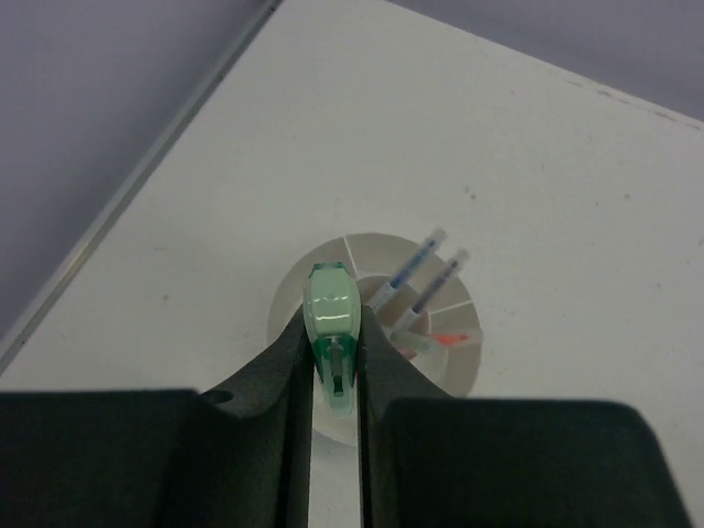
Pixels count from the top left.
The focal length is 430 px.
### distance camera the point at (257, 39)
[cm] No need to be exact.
Looks like 51 centimetres.

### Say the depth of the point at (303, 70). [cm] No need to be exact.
Approximately 50 centimetres.

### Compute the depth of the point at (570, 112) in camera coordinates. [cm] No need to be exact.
Around 52 centimetres.

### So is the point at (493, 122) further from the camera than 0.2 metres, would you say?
Yes

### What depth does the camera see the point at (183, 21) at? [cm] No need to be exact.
About 46 centimetres.

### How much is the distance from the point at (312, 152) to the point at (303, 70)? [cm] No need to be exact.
approx 12 centimetres

